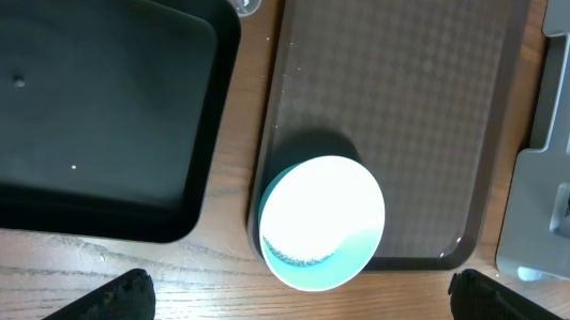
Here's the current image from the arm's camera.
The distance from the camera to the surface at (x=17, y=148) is 0.252 m.
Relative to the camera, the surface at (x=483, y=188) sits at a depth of 0.419 m.
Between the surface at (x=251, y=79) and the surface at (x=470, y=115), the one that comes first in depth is the surface at (x=251, y=79).
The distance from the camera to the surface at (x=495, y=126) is 0.416 m.
